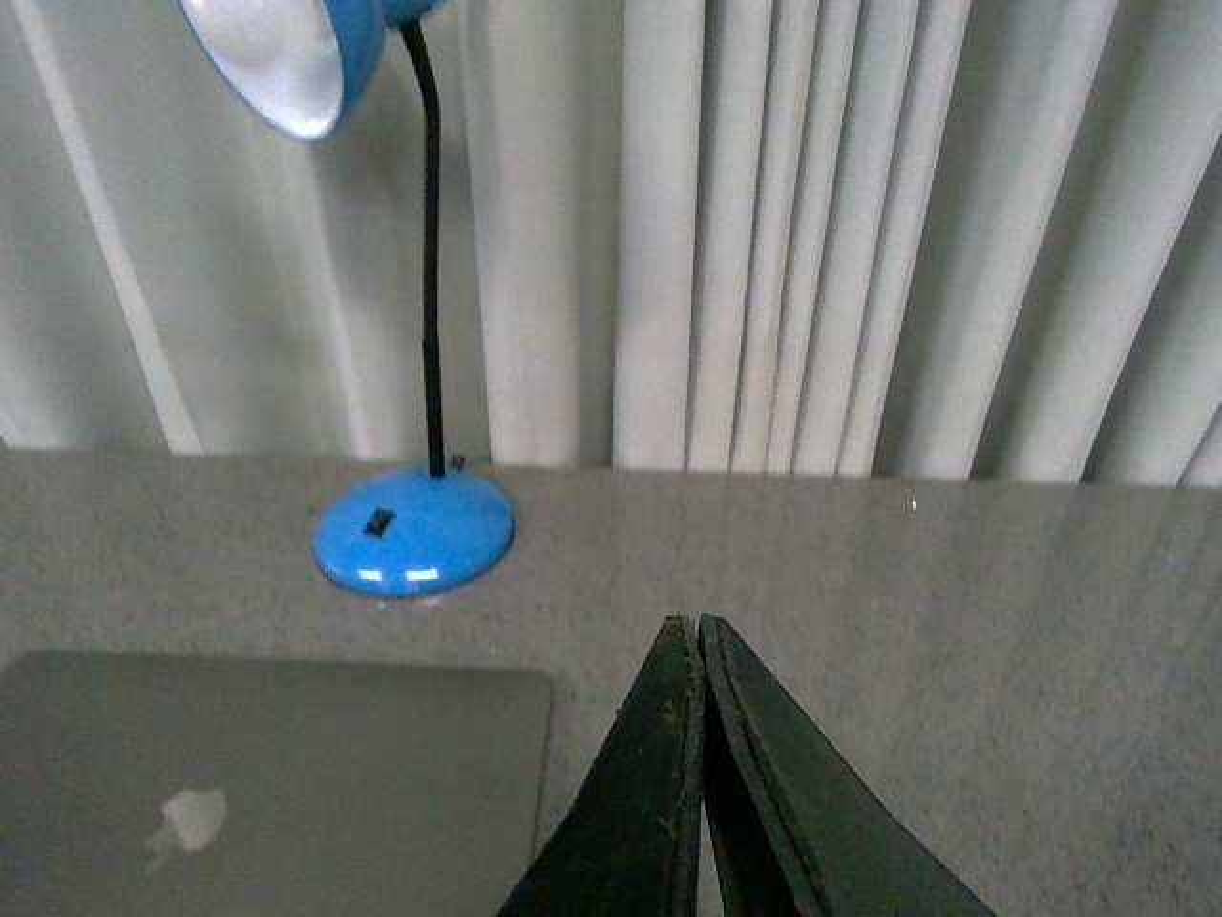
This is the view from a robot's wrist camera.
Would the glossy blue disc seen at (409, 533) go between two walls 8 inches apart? yes
